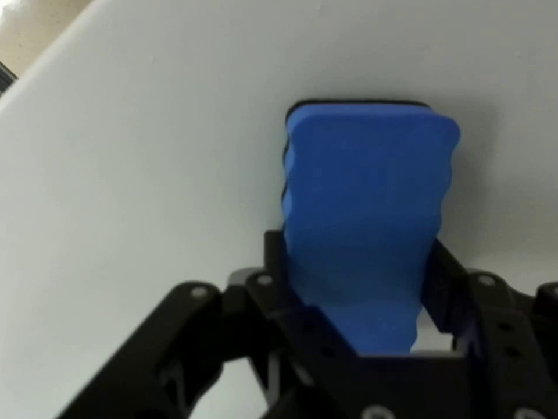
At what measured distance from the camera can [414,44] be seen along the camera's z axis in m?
0.140

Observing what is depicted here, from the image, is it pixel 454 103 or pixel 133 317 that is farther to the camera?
pixel 133 317

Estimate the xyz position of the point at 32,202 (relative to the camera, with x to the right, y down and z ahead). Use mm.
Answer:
(-90, -3, 154)

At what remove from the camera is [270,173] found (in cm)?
15.6

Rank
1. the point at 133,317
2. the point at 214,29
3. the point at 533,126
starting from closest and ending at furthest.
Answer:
the point at 214,29, the point at 533,126, the point at 133,317

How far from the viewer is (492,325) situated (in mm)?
97

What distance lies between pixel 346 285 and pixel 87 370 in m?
0.127

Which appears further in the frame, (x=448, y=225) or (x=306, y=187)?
(x=448, y=225)

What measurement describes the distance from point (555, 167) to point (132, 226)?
163mm

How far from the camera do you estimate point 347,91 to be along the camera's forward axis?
145mm

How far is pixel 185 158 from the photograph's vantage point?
0.151 metres

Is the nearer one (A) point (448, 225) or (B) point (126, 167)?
(B) point (126, 167)

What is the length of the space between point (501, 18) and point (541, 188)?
68 millimetres

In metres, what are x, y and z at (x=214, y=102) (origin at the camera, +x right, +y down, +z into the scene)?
(-0.022, -0.036, 0.143)

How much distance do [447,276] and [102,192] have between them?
0.122 m

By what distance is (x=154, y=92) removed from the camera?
0.460 feet

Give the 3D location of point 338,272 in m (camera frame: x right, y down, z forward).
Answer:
(0.021, 0.022, 0.151)

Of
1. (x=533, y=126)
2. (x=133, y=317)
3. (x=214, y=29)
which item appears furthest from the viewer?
(x=133, y=317)

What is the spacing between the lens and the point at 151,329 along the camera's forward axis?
0.330 feet

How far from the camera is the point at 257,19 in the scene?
0.436 ft

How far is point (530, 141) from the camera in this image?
6.26 inches

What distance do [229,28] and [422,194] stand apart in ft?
0.266

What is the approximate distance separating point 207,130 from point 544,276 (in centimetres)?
15.8
